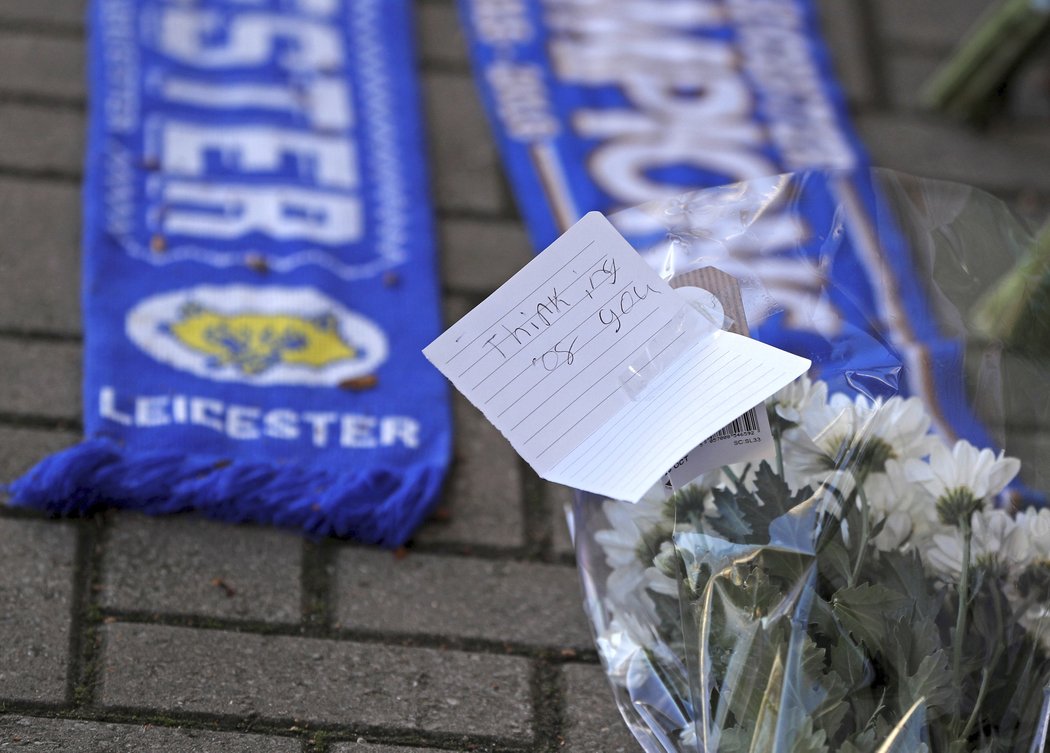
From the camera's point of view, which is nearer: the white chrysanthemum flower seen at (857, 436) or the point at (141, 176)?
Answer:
The white chrysanthemum flower seen at (857, 436).
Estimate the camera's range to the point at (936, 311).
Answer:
32.6 inches.
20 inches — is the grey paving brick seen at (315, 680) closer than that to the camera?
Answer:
No.
